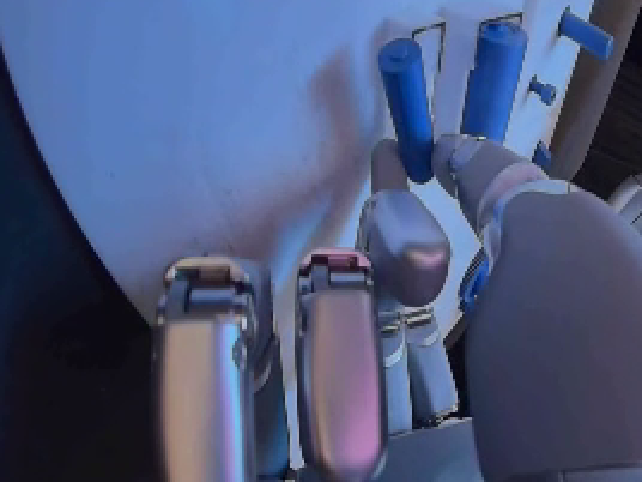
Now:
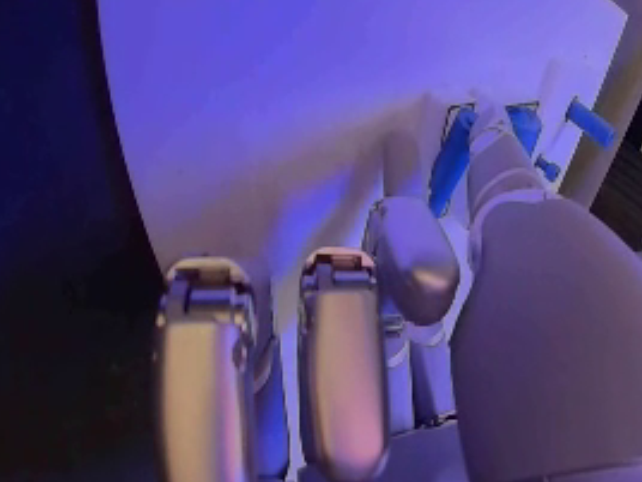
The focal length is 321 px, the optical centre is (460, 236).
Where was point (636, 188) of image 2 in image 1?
[641, 107]
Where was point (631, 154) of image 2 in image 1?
[633, 73]
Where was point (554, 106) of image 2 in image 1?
[543, 19]
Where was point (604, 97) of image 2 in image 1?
[600, 6]
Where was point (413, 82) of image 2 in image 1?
[372, 10]
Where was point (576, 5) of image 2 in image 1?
out of view
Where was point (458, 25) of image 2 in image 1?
out of view
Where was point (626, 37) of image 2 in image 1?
out of view
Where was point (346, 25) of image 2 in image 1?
out of view
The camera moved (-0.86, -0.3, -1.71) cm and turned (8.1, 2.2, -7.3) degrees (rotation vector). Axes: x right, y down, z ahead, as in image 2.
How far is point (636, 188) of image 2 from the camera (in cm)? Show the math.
In image 1: (641, 107)
Lens distortion: too large to triangulate
Estimated depth ≈ 190.0 cm
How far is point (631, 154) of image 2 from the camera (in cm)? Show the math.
In image 1: (633, 73)
Lens distortion: too large to triangulate
Estimated depth ≈ 214.5 cm
